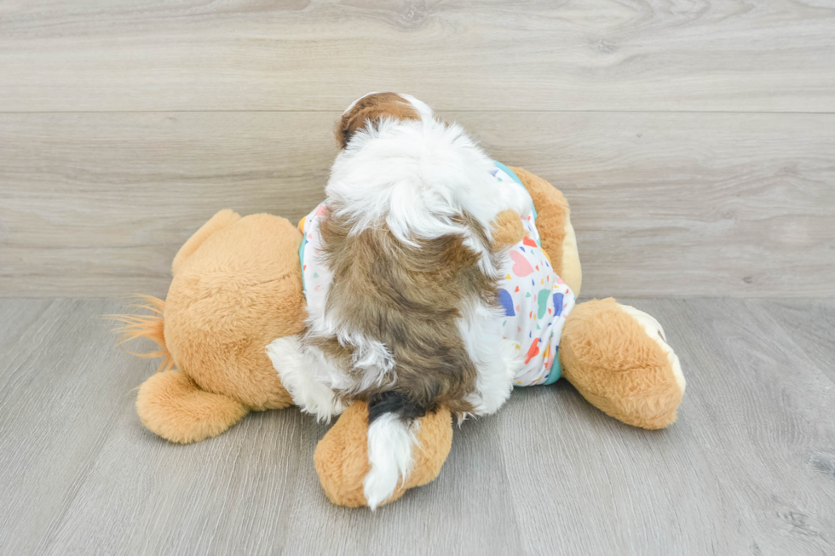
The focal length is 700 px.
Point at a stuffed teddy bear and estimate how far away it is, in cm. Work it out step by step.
Pixel: (268, 308)
Edges: (123, 338), (677, 359)
Size in the image = sqrt((677 - 123)^2 + (359 - 338)^2) = 554 px
True size ≈ 39.0 cm
Depth = focal length * true size / size in the image = 700 * 39.0 / 554 = 49.3 cm
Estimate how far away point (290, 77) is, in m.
0.56
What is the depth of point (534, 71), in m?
0.56
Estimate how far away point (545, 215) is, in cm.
56.3
